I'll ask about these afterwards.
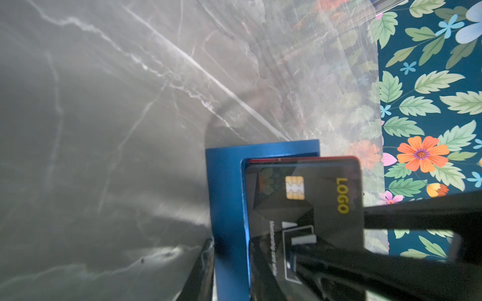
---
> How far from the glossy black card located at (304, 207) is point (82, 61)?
about 10.9 cm
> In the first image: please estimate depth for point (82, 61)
about 6.3 cm
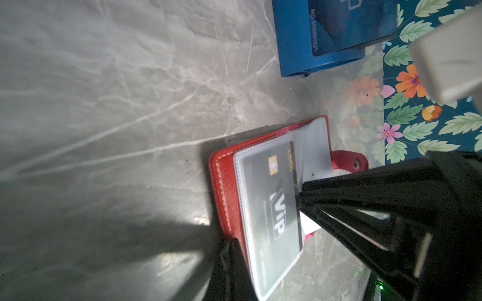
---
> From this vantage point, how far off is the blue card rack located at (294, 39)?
about 12.5 cm
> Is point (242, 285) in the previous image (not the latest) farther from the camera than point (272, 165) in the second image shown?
no
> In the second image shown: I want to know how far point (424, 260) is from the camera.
about 7.9 cm
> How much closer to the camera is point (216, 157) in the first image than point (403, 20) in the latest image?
35.6 cm
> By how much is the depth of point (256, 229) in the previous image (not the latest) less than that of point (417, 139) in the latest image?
38.5 cm
